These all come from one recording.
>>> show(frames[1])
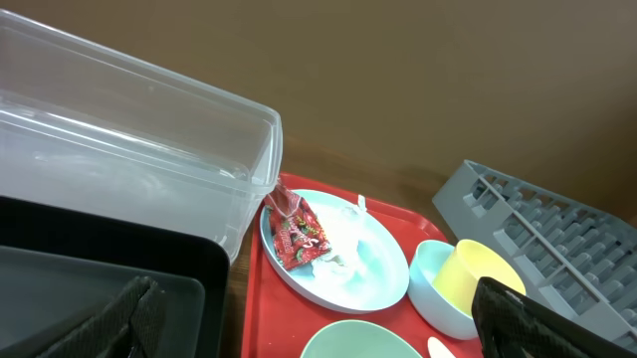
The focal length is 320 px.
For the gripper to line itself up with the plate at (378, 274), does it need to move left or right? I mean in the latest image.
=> right
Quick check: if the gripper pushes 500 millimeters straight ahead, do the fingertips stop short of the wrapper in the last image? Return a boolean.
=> false
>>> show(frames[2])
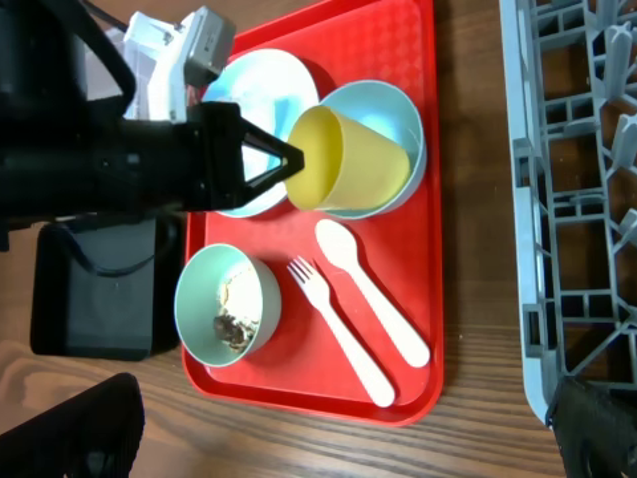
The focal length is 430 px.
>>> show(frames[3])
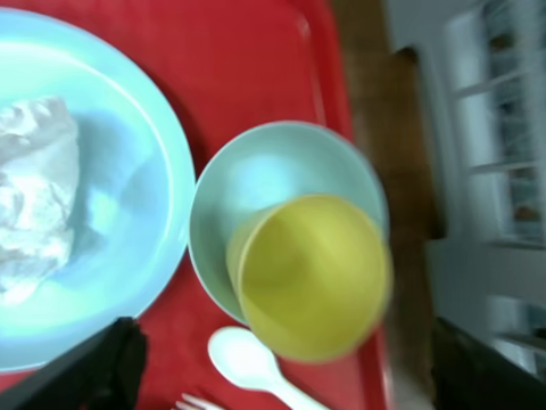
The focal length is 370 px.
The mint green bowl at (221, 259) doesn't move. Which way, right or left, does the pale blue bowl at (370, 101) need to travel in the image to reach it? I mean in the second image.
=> left
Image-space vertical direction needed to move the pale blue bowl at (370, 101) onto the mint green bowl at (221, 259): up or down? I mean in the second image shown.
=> down
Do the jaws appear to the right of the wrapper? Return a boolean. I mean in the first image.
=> true
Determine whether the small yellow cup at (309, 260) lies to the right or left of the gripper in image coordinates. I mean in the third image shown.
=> right
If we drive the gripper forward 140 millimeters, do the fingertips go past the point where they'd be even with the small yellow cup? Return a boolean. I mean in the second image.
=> false
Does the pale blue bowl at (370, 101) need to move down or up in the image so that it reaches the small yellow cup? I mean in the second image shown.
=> down
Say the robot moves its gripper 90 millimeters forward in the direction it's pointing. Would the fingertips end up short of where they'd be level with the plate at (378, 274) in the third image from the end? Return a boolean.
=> true
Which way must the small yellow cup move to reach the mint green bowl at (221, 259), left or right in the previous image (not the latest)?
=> left
